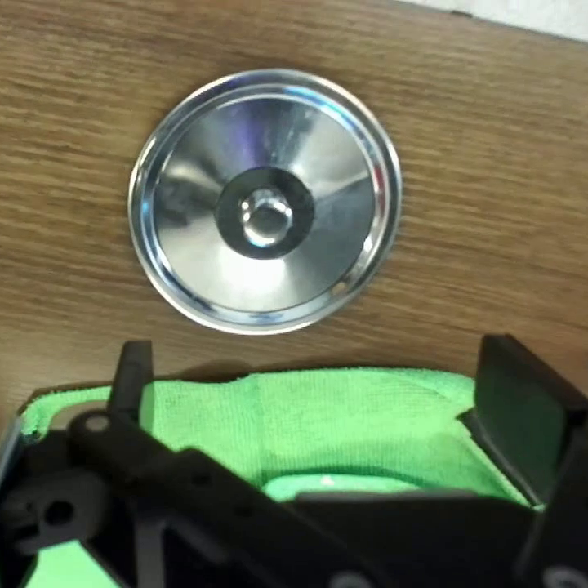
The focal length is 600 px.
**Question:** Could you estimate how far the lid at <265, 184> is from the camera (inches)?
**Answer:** ~8.5 inches

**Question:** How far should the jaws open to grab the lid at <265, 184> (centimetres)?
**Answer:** ~9.8 centimetres

